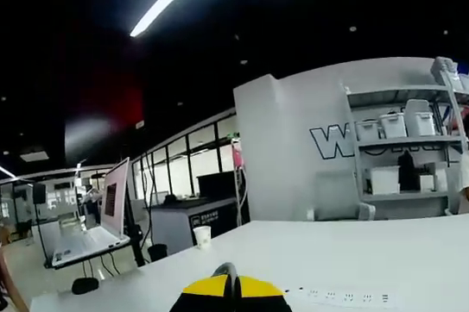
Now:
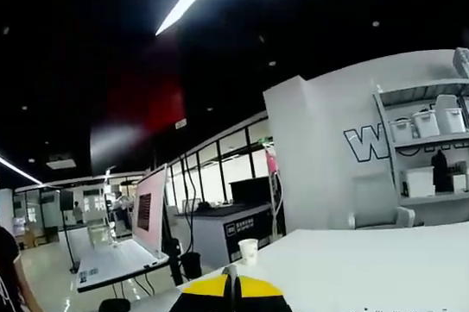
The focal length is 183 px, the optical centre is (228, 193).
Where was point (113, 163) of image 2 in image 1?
[85, 156]
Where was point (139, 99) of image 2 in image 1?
[109, 100]
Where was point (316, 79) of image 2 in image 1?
[287, 78]
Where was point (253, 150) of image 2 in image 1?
[221, 145]
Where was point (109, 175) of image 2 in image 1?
[80, 168]
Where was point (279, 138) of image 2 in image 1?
[245, 134]
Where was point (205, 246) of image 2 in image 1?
[171, 236]
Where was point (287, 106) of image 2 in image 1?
[255, 103]
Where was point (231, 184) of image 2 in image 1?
[199, 178]
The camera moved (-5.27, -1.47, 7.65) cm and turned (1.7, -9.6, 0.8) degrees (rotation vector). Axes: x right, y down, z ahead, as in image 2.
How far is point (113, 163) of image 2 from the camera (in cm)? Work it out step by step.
Match in image 1: (85, 156)
Lens distortion: too large to triangulate
Depth ≈ 52.0 cm
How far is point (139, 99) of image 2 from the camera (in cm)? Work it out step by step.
Match in image 1: (109, 100)
Lens distortion: too large to triangulate
Depth ≈ 39.4 cm
